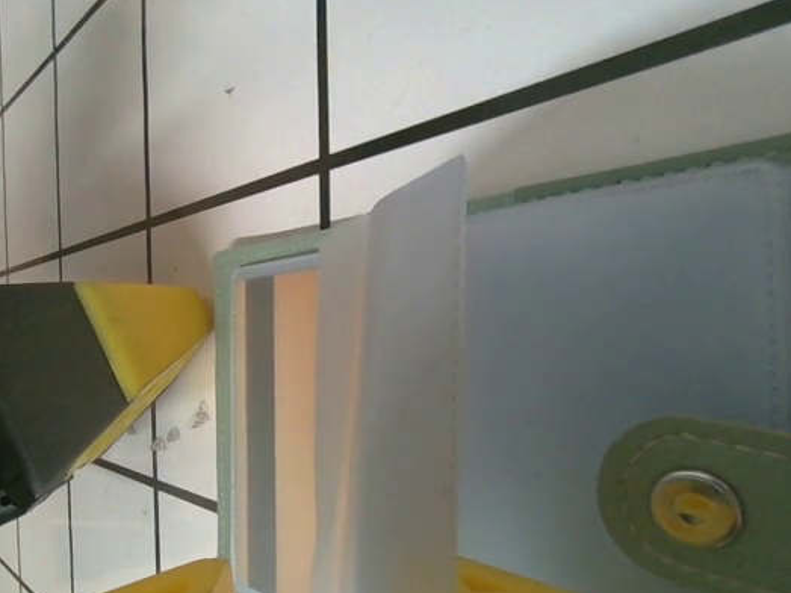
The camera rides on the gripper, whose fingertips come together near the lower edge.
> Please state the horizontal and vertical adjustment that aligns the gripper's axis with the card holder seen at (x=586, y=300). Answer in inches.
It's 1.7 in to the right and 1.5 in up in the gripper's frame.
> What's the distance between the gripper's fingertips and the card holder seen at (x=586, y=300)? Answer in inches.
roughly 2.5 in
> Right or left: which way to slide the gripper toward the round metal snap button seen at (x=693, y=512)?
My answer: right.
